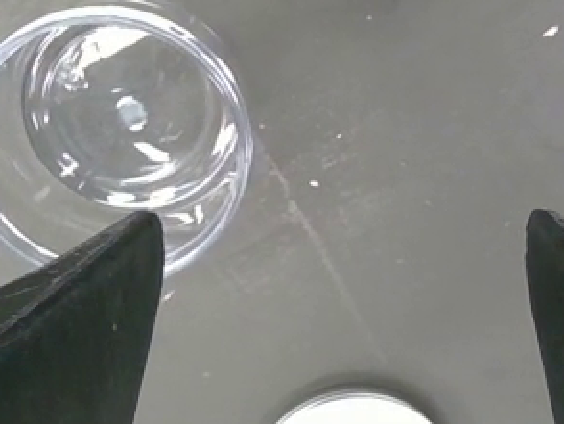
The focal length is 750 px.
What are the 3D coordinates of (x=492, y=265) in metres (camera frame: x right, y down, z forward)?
(0.086, 0.022, 0.304)

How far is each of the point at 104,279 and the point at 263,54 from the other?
167 millimetres

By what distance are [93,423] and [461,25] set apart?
0.670ft

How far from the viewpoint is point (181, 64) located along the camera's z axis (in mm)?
272

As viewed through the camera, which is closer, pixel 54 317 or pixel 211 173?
pixel 54 317

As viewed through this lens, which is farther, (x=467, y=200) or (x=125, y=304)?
(x=467, y=200)

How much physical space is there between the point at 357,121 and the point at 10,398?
0.207 metres

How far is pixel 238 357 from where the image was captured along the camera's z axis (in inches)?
12.39

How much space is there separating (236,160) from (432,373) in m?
0.124

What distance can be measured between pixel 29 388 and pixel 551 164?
24.1 centimetres

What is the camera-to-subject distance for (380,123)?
28.2cm

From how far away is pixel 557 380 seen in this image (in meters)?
0.128

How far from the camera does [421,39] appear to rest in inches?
10.65

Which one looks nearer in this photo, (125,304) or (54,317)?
(54,317)

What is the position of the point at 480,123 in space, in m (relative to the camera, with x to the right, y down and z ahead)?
(0.077, -0.034, 0.283)

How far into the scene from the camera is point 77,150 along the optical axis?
28.2cm

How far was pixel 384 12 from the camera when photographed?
267 mm

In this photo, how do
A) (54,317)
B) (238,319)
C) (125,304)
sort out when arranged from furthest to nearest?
(238,319) > (125,304) > (54,317)

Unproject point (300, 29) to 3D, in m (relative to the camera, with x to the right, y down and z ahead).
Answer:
(0.007, -0.066, 0.268)

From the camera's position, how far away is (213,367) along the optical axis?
31.6 centimetres

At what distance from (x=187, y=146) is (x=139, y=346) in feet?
0.493

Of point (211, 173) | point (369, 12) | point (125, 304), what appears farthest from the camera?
point (211, 173)

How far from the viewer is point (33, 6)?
0.263 meters
